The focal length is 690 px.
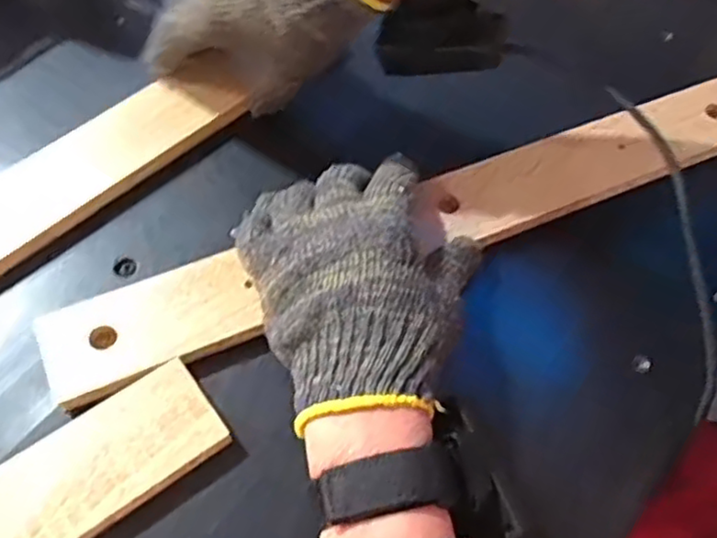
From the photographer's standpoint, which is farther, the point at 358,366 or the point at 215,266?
the point at 215,266

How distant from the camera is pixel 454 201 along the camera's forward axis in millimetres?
417

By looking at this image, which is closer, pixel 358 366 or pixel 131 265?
pixel 358 366

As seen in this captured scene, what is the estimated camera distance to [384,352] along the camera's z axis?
1.009 feet

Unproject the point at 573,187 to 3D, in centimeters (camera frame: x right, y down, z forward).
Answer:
(13.5, -5.1, 42.9)

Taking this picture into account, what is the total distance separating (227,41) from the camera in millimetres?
390

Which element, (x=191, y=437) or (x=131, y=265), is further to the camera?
(x=131, y=265)

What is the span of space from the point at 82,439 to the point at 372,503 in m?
0.15

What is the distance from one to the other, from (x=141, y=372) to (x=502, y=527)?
0.29 m

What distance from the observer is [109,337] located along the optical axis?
36.2 centimetres

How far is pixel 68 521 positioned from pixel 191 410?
0.07 meters

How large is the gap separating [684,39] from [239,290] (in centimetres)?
40.9

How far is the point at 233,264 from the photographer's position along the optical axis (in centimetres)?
38.1

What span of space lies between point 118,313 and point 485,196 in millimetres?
221

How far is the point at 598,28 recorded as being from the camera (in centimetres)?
54.7

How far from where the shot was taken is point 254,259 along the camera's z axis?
36.0 cm

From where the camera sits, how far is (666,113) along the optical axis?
46.0 cm

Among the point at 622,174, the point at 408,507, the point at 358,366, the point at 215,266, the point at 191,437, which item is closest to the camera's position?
the point at 408,507

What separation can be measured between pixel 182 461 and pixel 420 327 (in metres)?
0.13

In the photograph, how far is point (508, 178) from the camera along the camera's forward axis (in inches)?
16.75

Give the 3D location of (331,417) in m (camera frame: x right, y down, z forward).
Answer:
(-0.012, 0.065, 0.301)

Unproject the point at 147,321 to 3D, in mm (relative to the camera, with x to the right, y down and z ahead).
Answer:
(-113, 28, 370)

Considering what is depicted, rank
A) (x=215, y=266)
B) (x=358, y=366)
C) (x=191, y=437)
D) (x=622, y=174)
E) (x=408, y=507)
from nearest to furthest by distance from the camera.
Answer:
1. (x=408, y=507)
2. (x=358, y=366)
3. (x=191, y=437)
4. (x=215, y=266)
5. (x=622, y=174)
